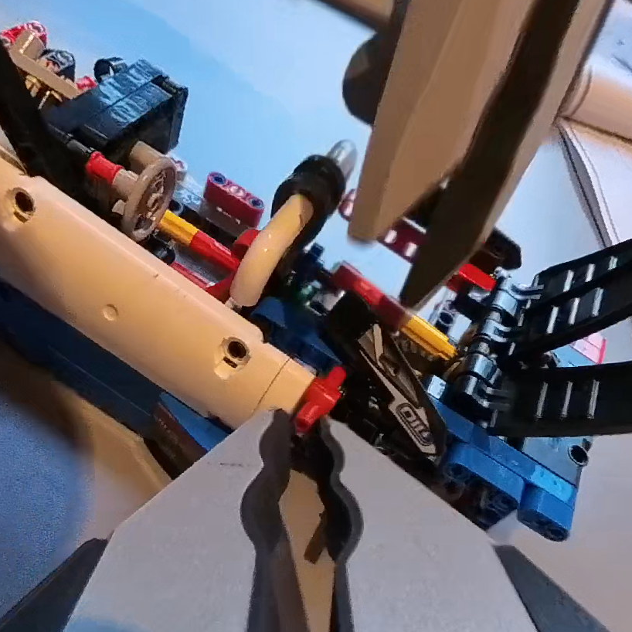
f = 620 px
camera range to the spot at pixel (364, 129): 35.8 centimetres.
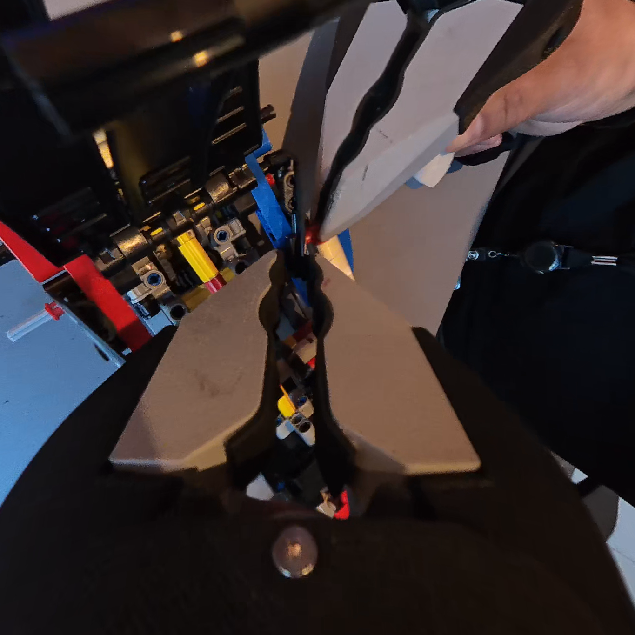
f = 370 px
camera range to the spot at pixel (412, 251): 24.8 centimetres.
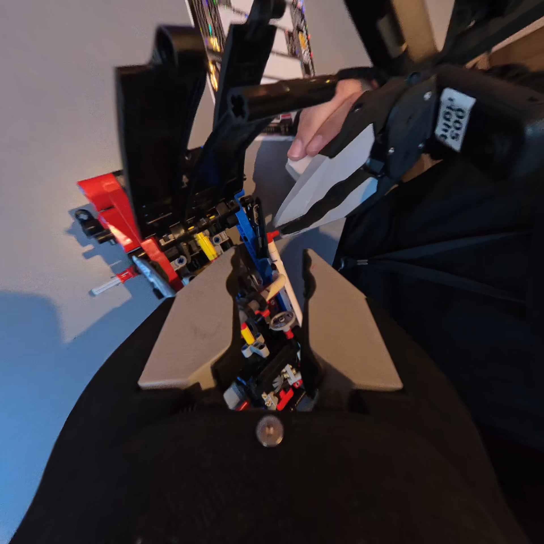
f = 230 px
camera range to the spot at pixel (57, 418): 14.2 centimetres.
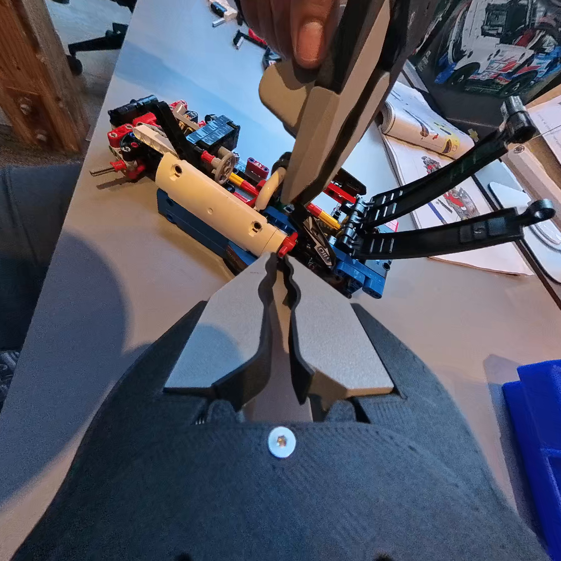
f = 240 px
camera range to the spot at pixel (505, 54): 46.3 centimetres.
